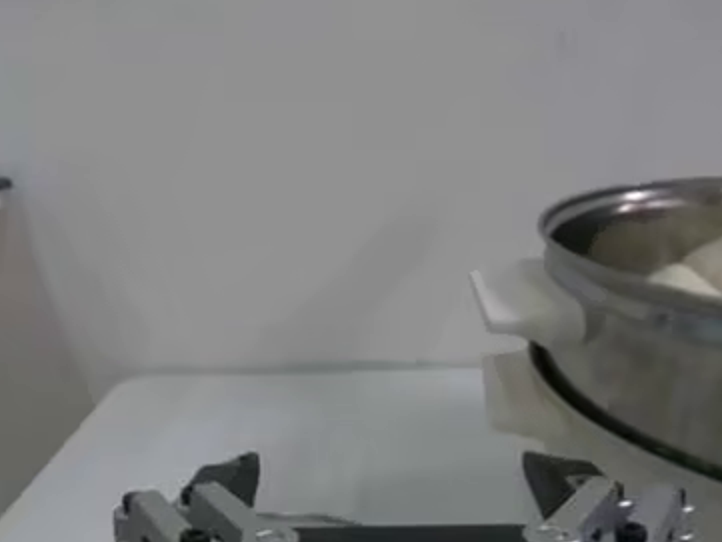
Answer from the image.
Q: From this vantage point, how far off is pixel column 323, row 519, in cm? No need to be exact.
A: approximately 47 cm
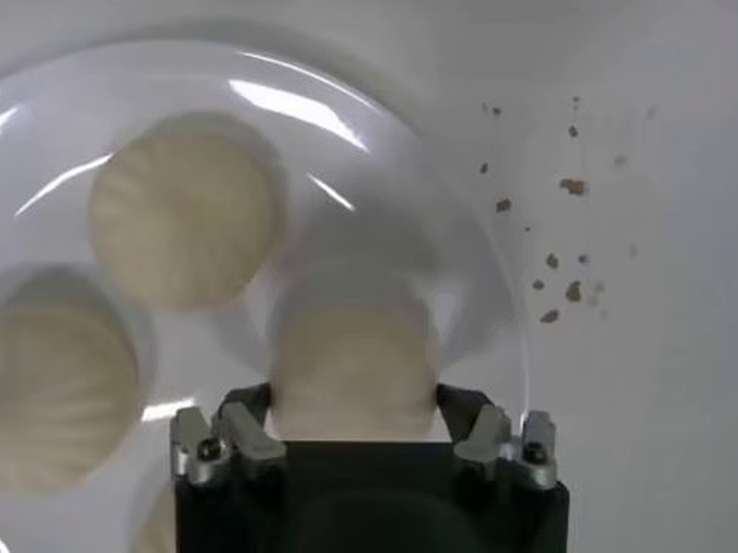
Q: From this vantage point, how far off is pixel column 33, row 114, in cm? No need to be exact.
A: approximately 21 cm
